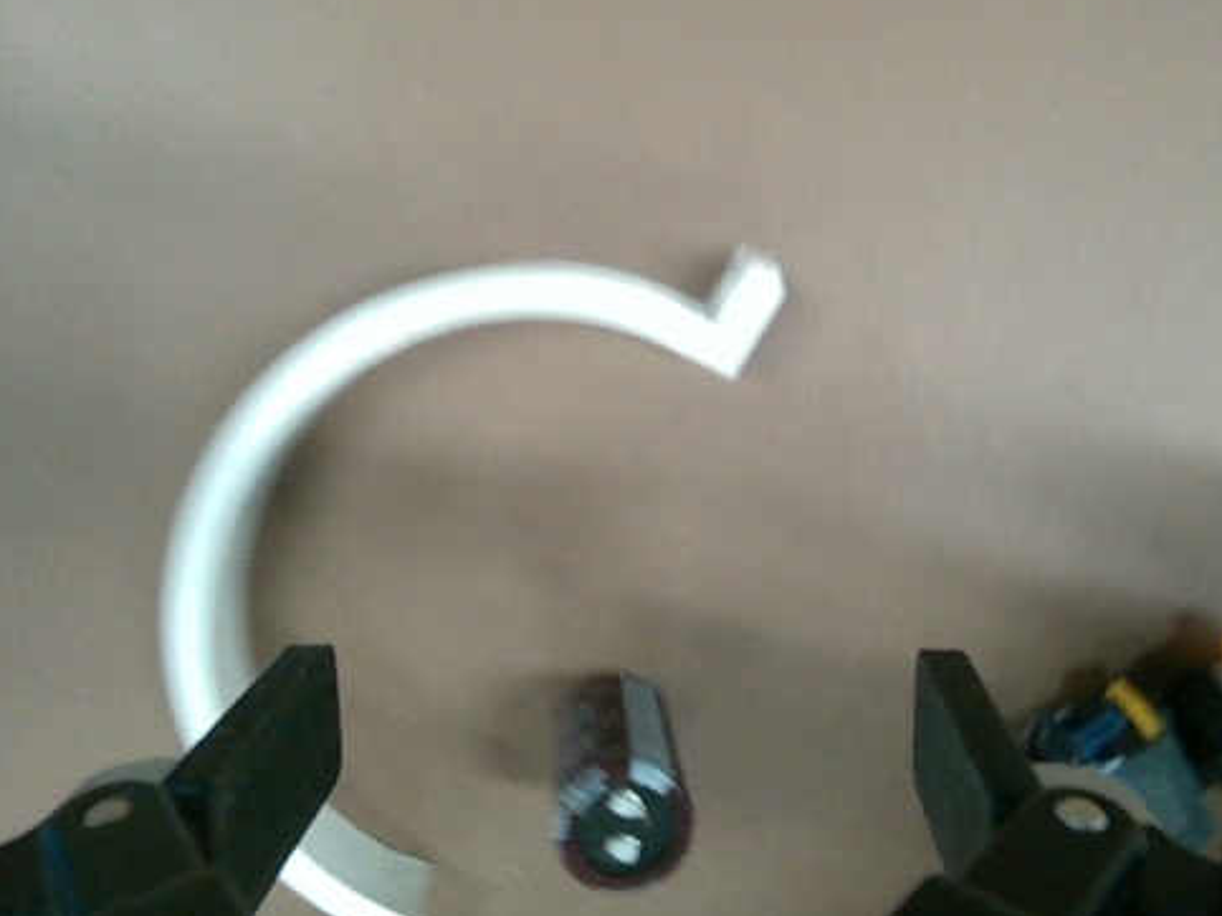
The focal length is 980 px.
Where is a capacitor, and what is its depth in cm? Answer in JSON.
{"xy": [618, 780], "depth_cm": 20.1}
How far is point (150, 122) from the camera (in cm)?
22.3
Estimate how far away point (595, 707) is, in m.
0.232
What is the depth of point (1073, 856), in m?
0.098
